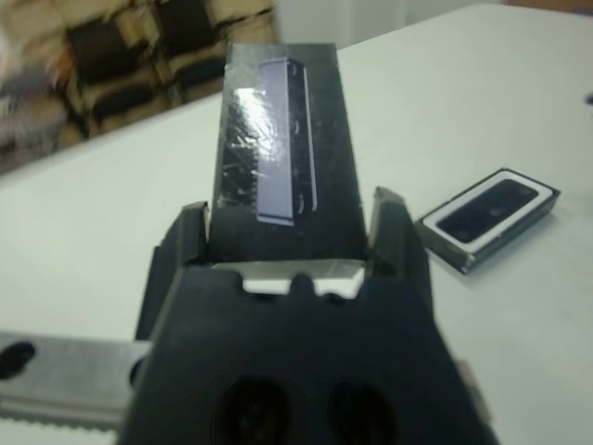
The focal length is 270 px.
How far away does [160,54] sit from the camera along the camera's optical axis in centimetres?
209.8

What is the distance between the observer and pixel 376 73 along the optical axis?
50.3 cm

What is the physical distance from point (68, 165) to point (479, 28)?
888 millimetres

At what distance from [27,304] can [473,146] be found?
507mm

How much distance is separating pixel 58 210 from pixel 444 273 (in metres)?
0.499

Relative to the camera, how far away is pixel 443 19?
2.163 ft

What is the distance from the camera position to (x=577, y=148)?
0.259 metres

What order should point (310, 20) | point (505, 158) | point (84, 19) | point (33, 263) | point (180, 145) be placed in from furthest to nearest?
point (310, 20) > point (84, 19) > point (180, 145) > point (33, 263) > point (505, 158)

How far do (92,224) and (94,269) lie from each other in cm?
9.1

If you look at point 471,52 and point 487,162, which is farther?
point 471,52

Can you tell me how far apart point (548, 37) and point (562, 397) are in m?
0.636

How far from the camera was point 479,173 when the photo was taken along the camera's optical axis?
10.41 inches

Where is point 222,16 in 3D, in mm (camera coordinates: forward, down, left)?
(2229, -1701, 471)

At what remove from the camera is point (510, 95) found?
0.353 meters

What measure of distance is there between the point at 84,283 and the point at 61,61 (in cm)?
234.3

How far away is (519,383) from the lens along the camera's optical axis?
145 mm

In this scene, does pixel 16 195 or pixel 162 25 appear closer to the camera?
pixel 16 195

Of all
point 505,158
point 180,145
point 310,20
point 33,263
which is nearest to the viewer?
point 505,158

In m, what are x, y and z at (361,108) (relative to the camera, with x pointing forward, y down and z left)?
(0.413, -0.173, -0.123)

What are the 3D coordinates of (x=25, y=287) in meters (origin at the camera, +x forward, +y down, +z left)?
(0.302, 0.072, 0.286)

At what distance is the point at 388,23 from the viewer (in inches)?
90.81

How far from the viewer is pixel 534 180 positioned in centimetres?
21.9

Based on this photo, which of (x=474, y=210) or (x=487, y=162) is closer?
(x=474, y=210)
